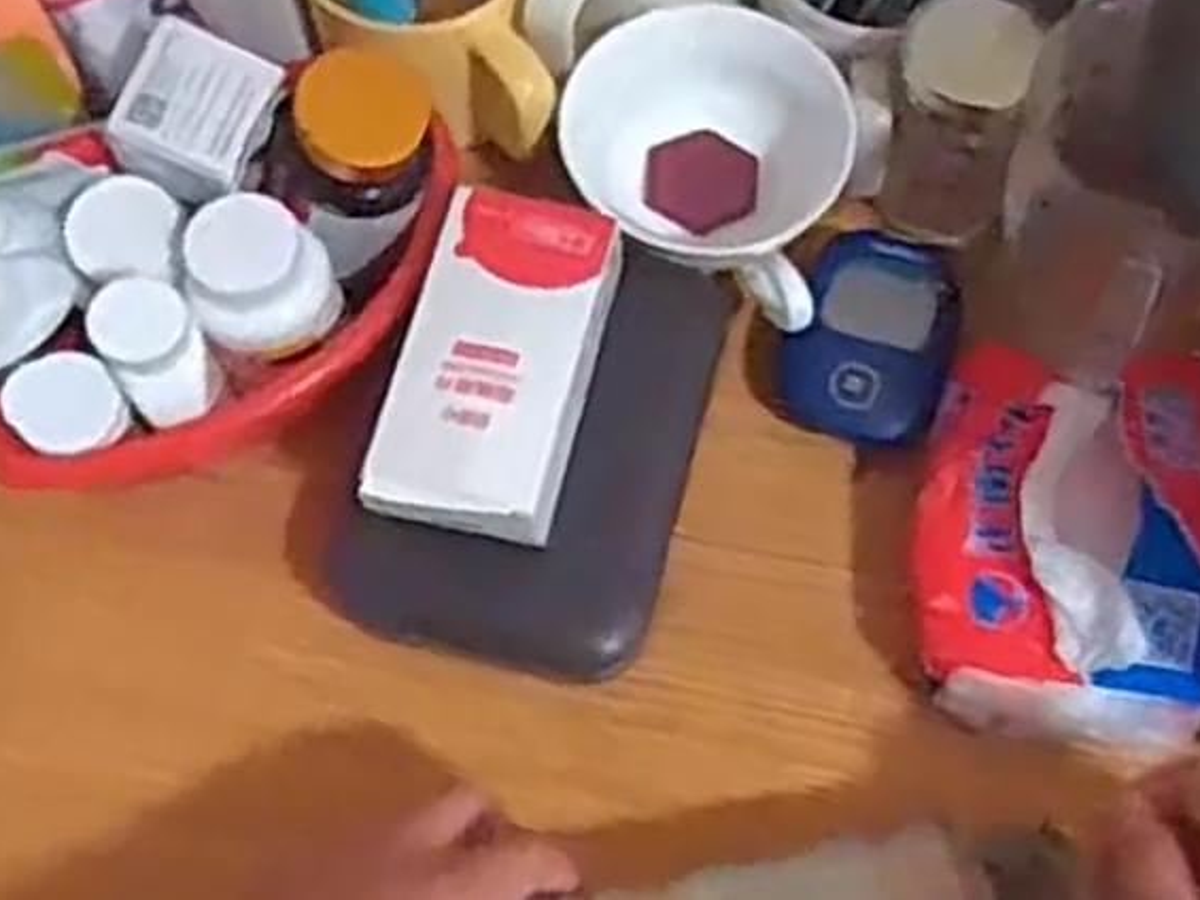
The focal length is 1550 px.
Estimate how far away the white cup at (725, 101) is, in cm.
56.1
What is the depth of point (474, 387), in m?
0.48
